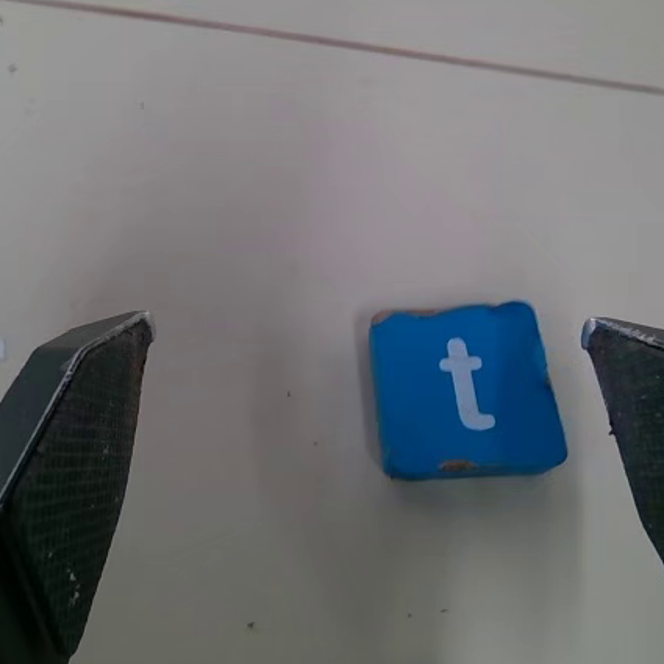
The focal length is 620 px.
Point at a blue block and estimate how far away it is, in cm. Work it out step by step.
Position in the image: (464, 394)
Endpoints: (376, 400), (549, 385)
Size in pixels = sqrt((549 - 376)^2 + (400 - 385)^2) = 174 px
Real size ≈ 3.2 cm
Distance from the camera = focal length * real size / size in pixels = 620 * 3.2 / 174 = 11.4 cm
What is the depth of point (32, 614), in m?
0.063
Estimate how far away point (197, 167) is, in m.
0.153
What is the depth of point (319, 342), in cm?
12.9
